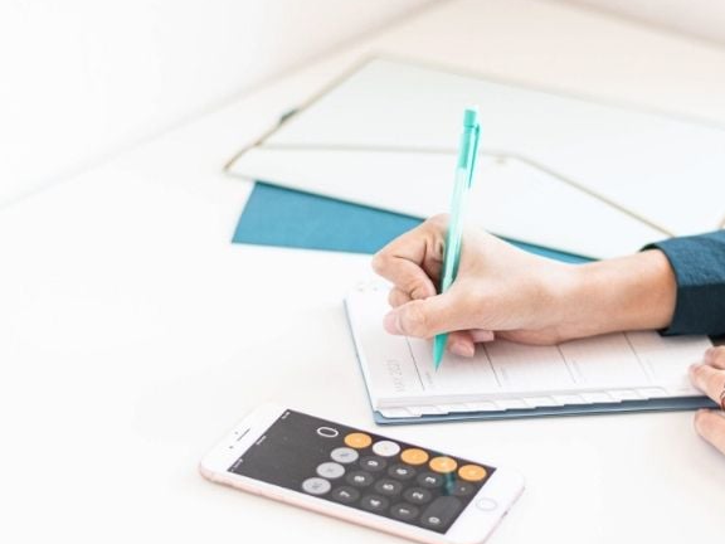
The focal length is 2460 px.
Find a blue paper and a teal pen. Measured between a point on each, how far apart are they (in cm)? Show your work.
Blue paper: at (330, 223), depth ≈ 129.9 cm
Teal pen: at (458, 212), depth ≈ 113.8 cm
Gap in the image plane ≈ 6.8 cm
Depth gap = 129.9 - 113.8 = 16.1 cm
Total distance = √(gap in the image plane² + depth gap²) = √(6.8² + 16.1²) = 17.5 cm
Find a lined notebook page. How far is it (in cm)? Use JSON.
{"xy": [515, 368], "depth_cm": 116.5}
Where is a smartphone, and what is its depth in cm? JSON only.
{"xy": [364, 479], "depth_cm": 107.8}
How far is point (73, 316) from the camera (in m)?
1.189
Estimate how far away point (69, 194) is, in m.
1.311
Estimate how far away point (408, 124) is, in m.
1.416
